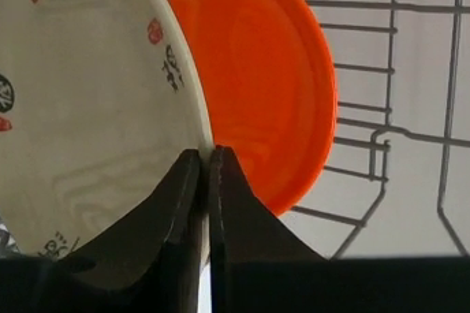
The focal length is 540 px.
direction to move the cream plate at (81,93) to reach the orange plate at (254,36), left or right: right
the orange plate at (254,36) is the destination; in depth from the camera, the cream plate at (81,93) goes farther
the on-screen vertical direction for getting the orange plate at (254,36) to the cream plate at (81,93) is down
